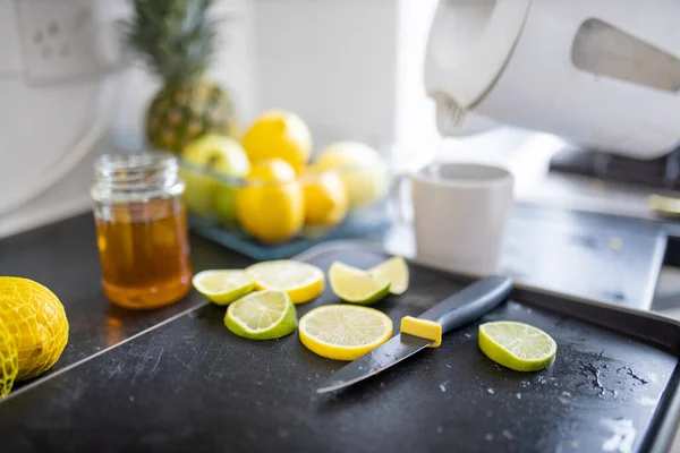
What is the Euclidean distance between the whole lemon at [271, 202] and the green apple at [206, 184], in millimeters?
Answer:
Around 82 millimeters, point to point.
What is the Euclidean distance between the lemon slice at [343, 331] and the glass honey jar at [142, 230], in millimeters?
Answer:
Around 174 millimeters, point to point.
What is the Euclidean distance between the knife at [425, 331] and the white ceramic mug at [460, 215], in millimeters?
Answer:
Around 135 millimeters, point to point.
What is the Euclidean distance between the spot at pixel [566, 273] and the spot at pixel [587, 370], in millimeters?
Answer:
Around 169 millimeters, point to point.
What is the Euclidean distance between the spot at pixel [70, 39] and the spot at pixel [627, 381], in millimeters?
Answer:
Around 577 millimeters, point to point.
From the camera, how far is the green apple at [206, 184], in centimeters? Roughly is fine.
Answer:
Maybe 86 centimeters.
